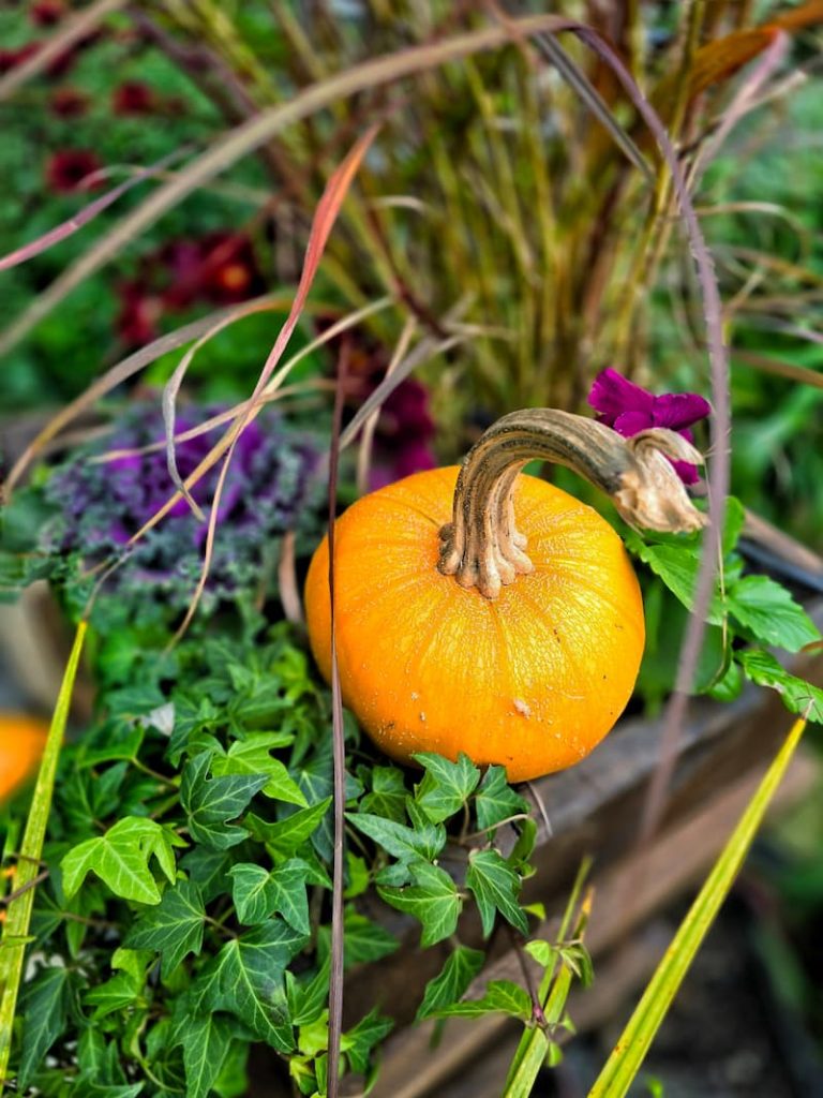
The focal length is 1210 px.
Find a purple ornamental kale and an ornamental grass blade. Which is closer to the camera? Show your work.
Purple ornamental kale: at (180, 537), depth ≈ 67.1 cm
Ornamental grass blade: at (282, 340), depth ≈ 51.0 cm
Depths: 51.0 < 67.1
Answer: ornamental grass blade
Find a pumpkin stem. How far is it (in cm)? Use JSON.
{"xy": [583, 453], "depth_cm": 44.9}
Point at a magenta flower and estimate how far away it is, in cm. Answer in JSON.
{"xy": [646, 412], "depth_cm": 49.7}
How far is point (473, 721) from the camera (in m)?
0.517
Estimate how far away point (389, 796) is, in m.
0.526
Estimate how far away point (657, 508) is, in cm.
43.2
